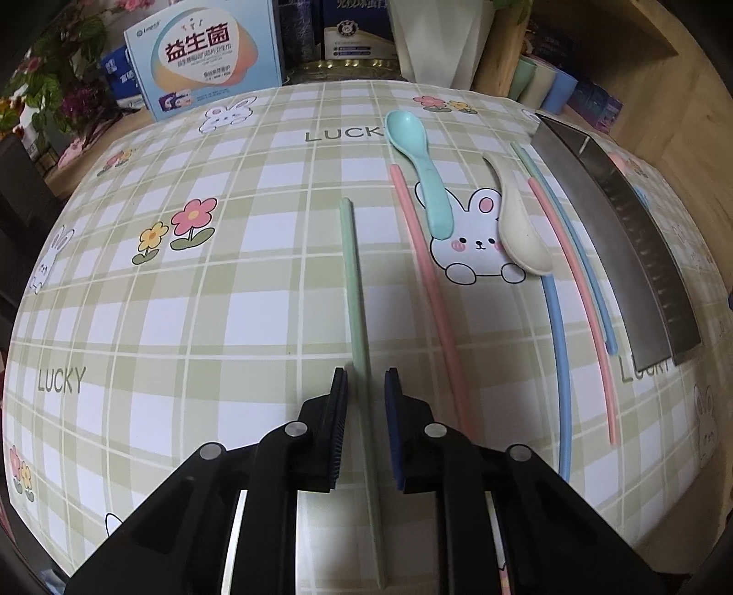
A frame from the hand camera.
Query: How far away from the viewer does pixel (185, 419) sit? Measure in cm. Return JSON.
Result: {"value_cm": 11.8}
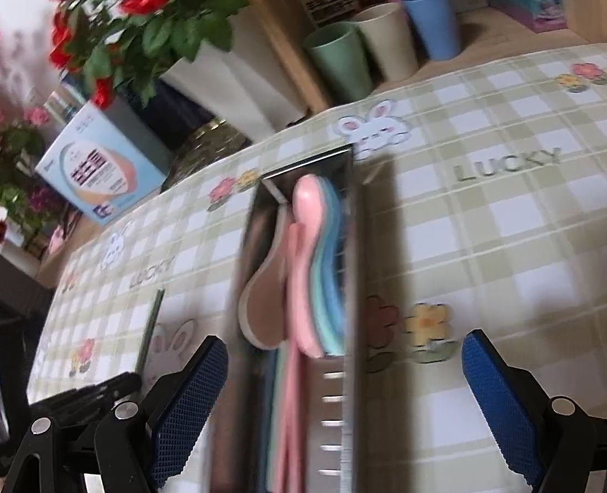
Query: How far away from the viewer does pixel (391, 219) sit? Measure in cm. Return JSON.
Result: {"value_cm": 25.7}
